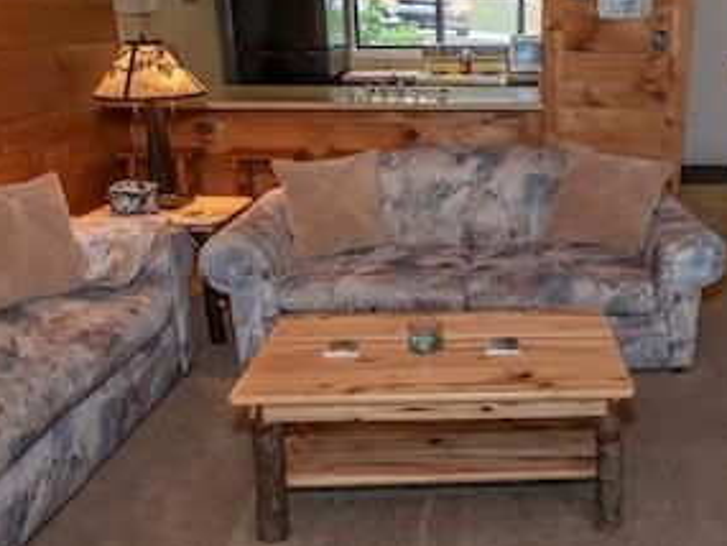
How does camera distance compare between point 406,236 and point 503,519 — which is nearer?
point 503,519

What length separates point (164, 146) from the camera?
12.7 feet

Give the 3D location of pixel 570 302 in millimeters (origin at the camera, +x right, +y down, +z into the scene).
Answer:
(788, 112, 2946)

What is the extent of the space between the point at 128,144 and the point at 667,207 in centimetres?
306

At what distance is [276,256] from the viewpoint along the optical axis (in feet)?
10.6

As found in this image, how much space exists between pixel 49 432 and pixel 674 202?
244 centimetres

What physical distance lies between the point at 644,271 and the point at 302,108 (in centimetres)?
235

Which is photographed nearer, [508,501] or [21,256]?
[508,501]

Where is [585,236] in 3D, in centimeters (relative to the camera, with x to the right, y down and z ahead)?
(94, -16, 328)

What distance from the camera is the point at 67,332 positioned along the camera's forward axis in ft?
8.90

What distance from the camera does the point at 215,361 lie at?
3462 millimetres

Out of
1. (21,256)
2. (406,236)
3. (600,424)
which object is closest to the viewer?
(600,424)

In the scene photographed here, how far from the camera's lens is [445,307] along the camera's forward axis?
3.00 metres

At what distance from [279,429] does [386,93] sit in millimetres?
3295

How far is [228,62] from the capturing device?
21.1 ft

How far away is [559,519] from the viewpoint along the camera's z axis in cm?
221

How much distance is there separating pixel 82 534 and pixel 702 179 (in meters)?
5.47

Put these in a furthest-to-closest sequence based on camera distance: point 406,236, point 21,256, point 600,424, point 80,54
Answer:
point 80,54 → point 406,236 → point 21,256 → point 600,424

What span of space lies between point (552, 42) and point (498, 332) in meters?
2.29

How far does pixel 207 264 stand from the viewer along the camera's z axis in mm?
3080

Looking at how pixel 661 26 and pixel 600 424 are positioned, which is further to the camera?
pixel 661 26

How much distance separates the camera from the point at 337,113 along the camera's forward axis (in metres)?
4.59

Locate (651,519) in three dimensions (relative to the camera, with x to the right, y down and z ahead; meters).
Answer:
(0.81, 0.70, 2.15)
